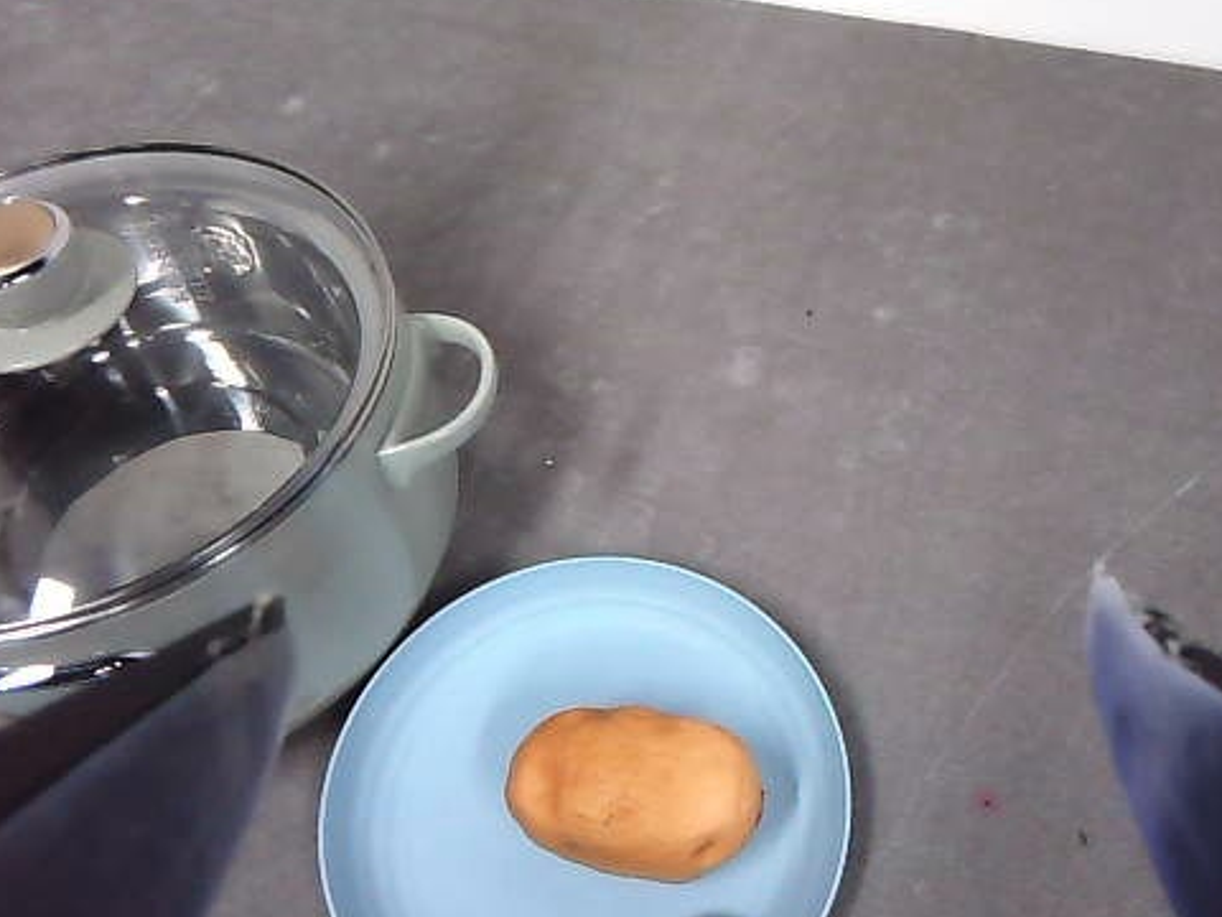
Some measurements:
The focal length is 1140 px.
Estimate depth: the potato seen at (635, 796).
Approximately 0.404 meters.
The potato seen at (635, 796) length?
Approximately 0.093 meters.
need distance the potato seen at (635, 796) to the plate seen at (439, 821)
Approximately 0.095 meters.
